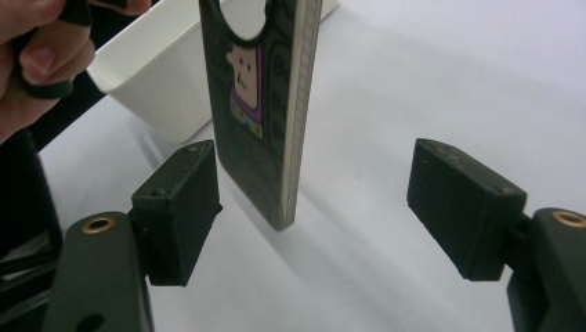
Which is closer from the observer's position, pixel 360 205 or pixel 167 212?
pixel 167 212

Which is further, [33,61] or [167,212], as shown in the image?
[33,61]

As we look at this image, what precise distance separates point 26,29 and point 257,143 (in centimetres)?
11.8

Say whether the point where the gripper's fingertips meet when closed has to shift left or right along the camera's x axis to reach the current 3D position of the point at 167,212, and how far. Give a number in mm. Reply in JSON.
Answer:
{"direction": "left", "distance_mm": 38}

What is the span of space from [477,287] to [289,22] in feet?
0.570

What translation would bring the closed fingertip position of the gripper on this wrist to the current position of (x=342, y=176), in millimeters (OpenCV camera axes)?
(31, 2, 129)

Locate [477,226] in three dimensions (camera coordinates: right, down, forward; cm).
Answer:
(4.5, 1.5, 7.2)

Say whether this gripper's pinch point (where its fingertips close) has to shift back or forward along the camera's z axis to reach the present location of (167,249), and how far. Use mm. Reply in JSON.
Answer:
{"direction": "back", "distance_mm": 40}

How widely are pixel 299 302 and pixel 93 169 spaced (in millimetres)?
312

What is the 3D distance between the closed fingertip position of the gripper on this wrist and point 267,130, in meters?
0.040

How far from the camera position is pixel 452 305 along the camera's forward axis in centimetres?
17.1

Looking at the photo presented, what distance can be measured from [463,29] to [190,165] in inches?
11.82

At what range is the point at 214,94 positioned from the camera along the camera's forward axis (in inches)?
6.80

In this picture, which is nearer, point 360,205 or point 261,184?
point 261,184

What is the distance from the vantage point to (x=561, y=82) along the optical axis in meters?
0.219

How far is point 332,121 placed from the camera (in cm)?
27.6

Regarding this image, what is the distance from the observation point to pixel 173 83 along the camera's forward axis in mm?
278

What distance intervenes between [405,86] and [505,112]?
0.262 ft

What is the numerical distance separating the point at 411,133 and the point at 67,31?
0.230 m

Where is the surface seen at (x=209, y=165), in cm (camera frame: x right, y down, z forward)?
(-2.6, 0.0, 9.5)

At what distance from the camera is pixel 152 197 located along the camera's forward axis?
0.228 ft

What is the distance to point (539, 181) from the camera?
189 mm

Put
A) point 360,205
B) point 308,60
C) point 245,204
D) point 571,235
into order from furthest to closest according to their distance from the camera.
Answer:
point 245,204 > point 360,205 > point 308,60 > point 571,235

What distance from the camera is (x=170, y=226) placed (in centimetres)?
7.1

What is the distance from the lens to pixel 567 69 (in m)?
0.223

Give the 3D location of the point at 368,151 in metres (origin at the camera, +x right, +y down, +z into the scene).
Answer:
(0.062, -0.012, 0.245)

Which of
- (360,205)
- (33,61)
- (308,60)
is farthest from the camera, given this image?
(360,205)
